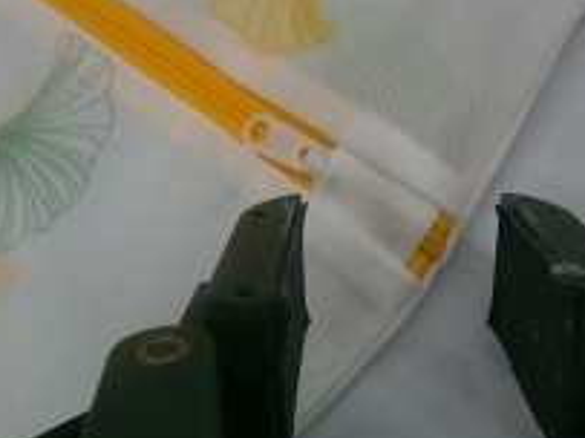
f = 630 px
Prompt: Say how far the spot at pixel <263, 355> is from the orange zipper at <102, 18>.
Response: About 4.6 in

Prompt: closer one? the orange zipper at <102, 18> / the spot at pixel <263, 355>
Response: The spot at pixel <263, 355>

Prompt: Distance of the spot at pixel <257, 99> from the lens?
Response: About 5.6 in

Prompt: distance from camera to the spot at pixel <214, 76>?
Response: About 5.8 in

